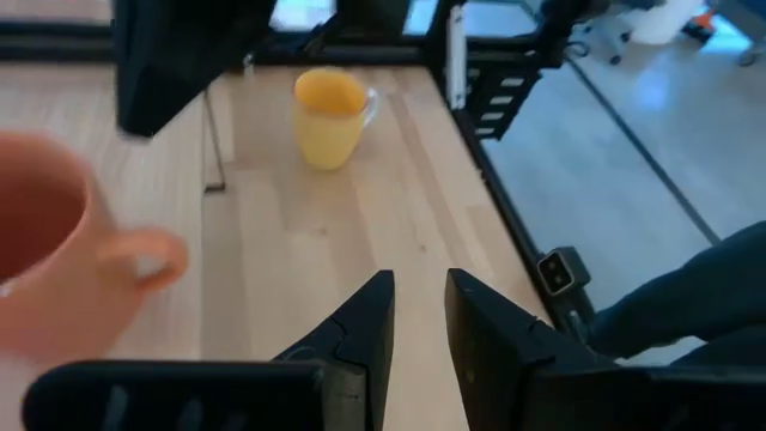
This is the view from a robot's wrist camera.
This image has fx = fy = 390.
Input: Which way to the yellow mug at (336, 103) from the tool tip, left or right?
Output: Left.
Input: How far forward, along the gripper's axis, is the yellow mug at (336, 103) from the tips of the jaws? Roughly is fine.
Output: Approximately 40 centimeters.
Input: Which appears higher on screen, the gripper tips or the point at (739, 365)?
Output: The gripper tips.
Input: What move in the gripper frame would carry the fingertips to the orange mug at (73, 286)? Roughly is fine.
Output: 15 centimeters left, 3 centimeters down and 5 centimeters forward.
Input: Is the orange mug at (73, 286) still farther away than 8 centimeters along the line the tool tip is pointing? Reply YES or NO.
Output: NO.
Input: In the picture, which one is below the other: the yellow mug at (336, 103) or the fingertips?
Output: The fingertips.
